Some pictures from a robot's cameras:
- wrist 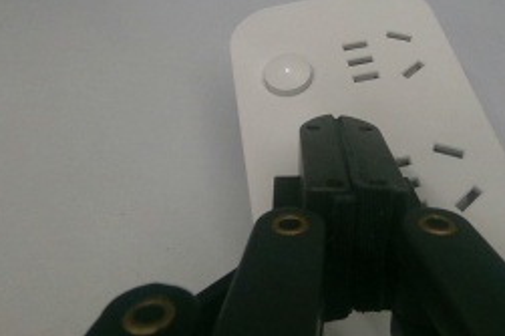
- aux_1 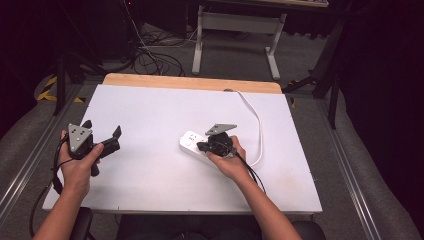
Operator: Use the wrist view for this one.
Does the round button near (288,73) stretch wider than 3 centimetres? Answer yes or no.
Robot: no
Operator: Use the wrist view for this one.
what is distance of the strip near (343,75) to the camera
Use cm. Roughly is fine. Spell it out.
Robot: thirteen centimetres
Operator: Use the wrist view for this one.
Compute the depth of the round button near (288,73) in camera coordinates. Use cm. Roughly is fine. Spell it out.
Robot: thirteen centimetres
